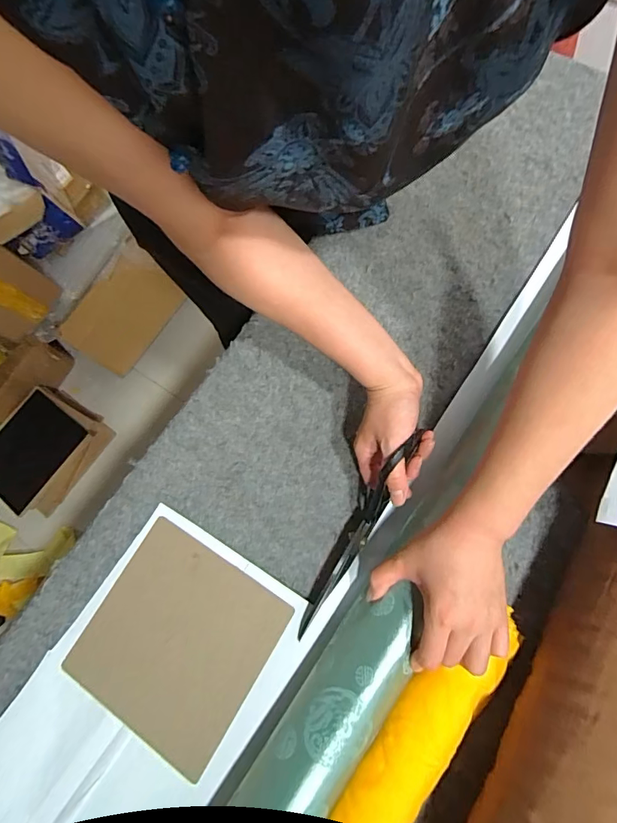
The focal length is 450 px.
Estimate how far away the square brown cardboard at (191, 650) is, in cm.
48.8
